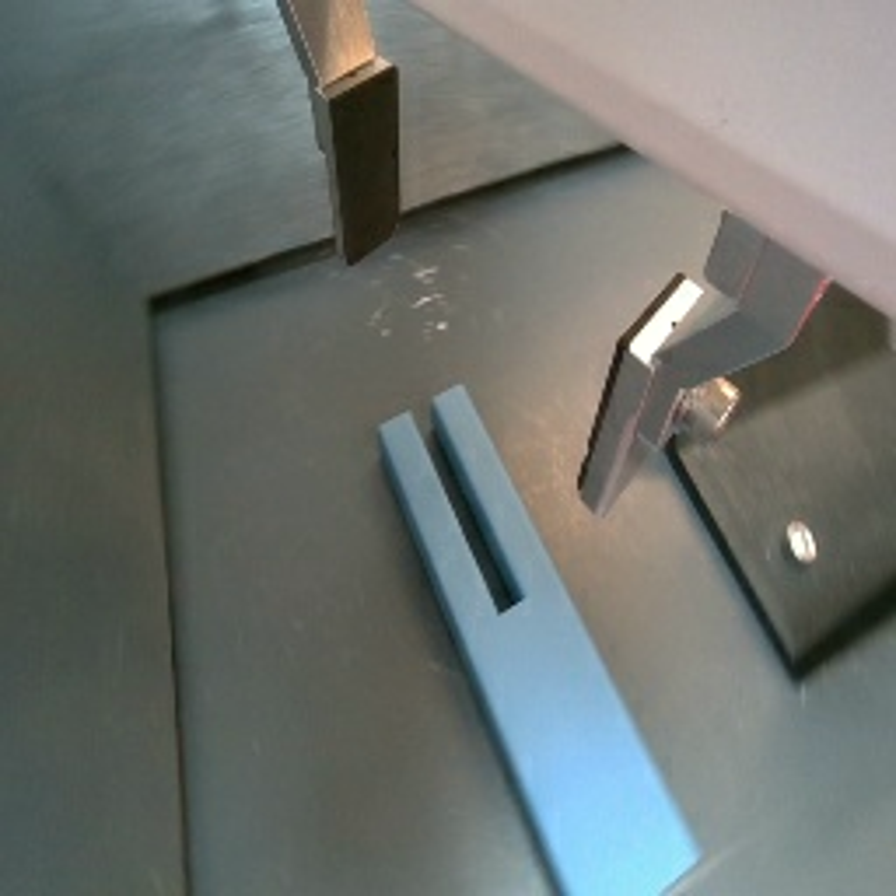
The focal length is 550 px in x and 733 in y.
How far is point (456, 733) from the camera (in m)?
0.188
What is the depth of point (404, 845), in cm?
17.4
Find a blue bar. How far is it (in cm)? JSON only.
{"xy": [603, 813], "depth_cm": 16.3}
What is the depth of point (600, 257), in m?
0.289
